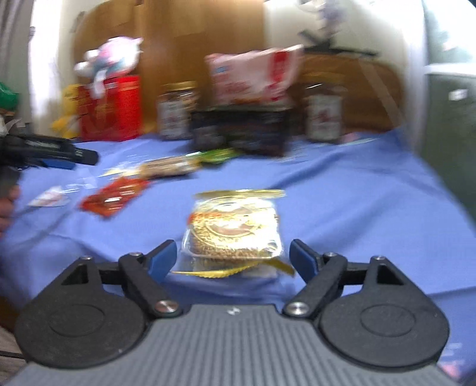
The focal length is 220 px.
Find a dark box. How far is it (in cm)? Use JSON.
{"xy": [250, 129], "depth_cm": 38.6}
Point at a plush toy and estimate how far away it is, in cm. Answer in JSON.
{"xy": [116, 58], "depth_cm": 46.8}
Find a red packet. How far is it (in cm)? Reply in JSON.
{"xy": [113, 197], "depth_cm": 25.1}
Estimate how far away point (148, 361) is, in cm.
3.5
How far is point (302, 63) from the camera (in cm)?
47.7
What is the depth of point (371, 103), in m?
0.472
